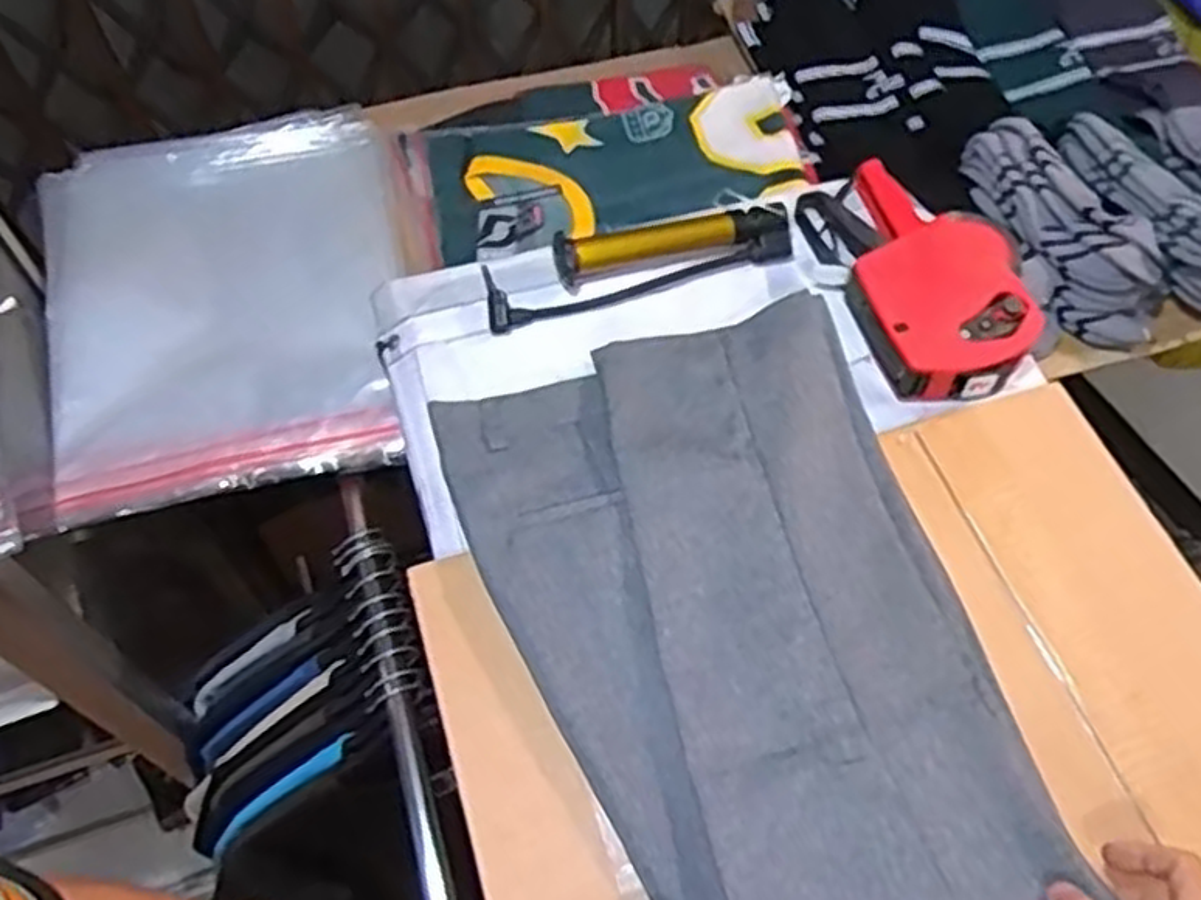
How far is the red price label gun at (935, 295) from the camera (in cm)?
78.6
